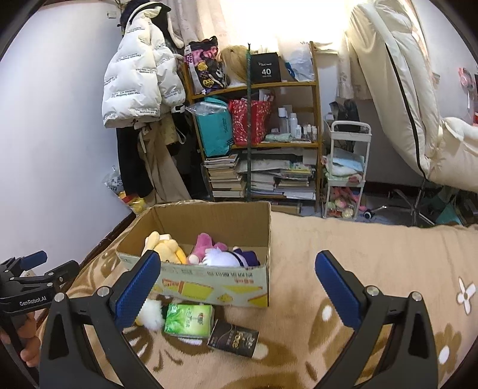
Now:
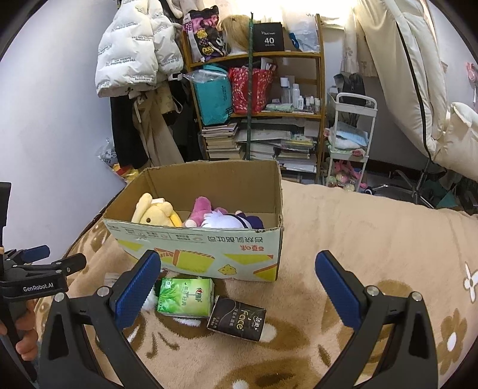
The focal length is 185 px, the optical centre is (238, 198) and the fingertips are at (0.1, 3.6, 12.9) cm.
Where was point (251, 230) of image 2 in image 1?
[242, 267]
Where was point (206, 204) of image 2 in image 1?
[207, 240]
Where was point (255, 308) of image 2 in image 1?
[249, 330]
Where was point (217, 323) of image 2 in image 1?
[216, 342]
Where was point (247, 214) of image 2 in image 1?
[243, 249]
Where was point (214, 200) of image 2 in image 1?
[215, 236]
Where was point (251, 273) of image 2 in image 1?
[245, 301]
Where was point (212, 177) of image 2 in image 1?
[212, 216]
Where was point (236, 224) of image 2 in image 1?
[231, 261]
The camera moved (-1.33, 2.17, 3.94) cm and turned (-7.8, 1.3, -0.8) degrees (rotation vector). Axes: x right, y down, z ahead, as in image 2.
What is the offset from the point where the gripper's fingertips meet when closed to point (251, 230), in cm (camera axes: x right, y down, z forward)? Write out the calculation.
In image 1: (242, 267)
Lens distortion: small
With the camera's turn undone = (242, 267) rotated by (7.8, -1.3, 0.8) degrees = (237, 240)
Shift in x = 237 - 251 = -14 px
Pixels from centre = 237 - 238 = -1 px
Depth = (focal length * move right - pixels from centre * move ahead) / shift = (185 * (-1.33) - (-1) * 3.94) / (-14) = (-246.05 - (-3.94)) / (-14) = -242.11 / (-14) = 17.3 cm
Right of the camera = (x - centre x) * depth / focal length = (251 - 238) * 17.3 / 185 = 1.2 cm
Down from the camera = (y - centre y) * depth / focal length = (230 - 198) * 17.3 / 185 = 3.0 cm
From the fingertips = (right, down, depth) - fingertips = (1.2, 3.0, 17.3) - (0.1, 3.6, 12.9) = (1.1, -0.6, 4.4) cm
Would closing now pinch that exact spot? no
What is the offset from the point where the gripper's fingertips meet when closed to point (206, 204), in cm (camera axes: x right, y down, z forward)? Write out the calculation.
In image 1: (207, 240)
Lens distortion: too large to triangulate
Estimated depth: about 31.2 cm
Right of the camera = (x - centre x) * depth / focal length = (206 - 238) * 31.2 / 185 = -5.4 cm
Down from the camera = (y - centre y) * depth / focal length = (204 - 198) * 31.2 / 185 = 1.0 cm
From the fingertips = (right, down, depth) - fingertips = (-5.4, 1.0, 31.2) - (0.1, 3.6, 12.9) = (-5.5, -2.6, 18.3) cm
Would closing now pinch that exact spot? no
